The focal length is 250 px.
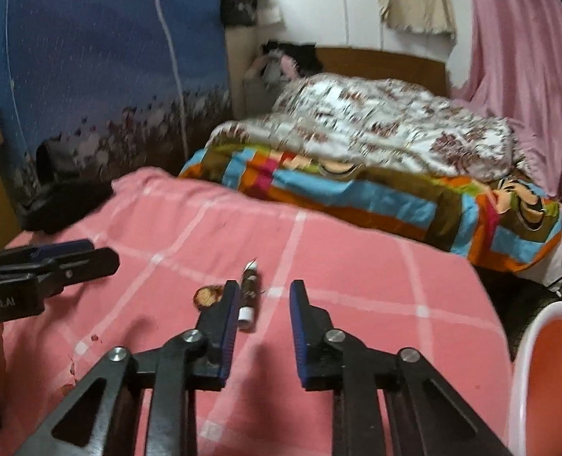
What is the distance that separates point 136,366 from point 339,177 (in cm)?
53.8

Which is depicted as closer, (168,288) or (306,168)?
(168,288)

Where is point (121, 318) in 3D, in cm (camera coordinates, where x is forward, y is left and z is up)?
(14.1, 11.2, -6.5)

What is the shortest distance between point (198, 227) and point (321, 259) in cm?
12.6

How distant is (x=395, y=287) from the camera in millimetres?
167

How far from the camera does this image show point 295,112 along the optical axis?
3.649 feet

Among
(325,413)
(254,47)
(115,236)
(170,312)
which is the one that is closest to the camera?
(325,413)

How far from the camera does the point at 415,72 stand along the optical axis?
5.769ft

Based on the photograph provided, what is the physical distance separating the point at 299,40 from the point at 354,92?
149.2 centimetres

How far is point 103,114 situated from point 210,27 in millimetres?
1089

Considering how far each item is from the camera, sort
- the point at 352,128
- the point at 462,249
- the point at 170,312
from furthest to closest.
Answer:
the point at 352,128 > the point at 462,249 > the point at 170,312

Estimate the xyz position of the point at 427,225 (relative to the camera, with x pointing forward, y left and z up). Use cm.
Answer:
(48.3, -32.5, 0.5)

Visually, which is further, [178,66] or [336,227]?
[178,66]

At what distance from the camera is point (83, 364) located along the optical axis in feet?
0.34

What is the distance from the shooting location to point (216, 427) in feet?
0.28

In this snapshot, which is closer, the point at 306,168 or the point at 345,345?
the point at 345,345

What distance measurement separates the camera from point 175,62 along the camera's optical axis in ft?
3.20

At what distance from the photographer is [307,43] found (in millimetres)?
1947

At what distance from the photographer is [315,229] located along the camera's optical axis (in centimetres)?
23.3

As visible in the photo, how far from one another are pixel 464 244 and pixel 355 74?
209.8 centimetres

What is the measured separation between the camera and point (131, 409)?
0.05 m

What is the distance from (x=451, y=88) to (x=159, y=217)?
2654mm

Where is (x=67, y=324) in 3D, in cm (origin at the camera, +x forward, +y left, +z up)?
(12.6, 16.1, -7.6)
